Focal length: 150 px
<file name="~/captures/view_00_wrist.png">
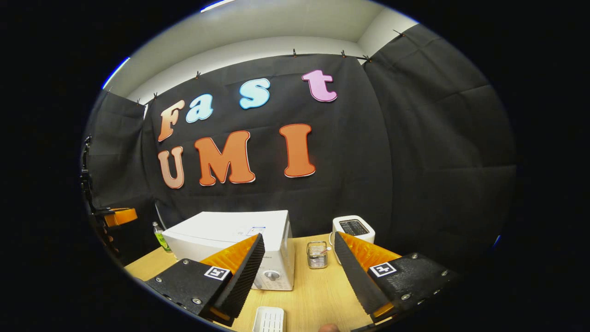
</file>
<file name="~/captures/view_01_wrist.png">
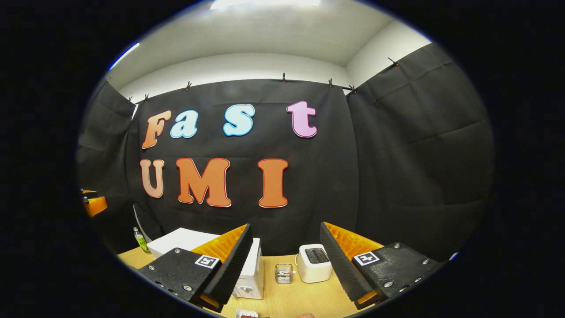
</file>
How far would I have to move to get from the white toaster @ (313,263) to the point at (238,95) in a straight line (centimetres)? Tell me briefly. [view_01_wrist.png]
About 112.5 centimetres apart.
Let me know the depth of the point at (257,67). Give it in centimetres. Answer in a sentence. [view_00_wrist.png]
The depth is 73.3 centimetres.
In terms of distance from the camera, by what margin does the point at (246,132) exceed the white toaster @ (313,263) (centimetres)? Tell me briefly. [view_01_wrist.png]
Just about 38.8 centimetres.
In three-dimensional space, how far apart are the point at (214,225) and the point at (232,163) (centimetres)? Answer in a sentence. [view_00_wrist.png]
They're about 42.8 centimetres apart.
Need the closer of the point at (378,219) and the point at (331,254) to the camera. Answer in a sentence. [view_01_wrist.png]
It's the point at (331,254).
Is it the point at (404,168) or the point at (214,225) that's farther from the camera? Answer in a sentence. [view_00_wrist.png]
I'd go with the point at (404,168).
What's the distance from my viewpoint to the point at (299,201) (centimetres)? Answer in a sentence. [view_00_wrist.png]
Its depth is about 79.1 centimetres.
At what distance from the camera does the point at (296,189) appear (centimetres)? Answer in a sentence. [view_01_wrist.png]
The depth is 80.9 centimetres.
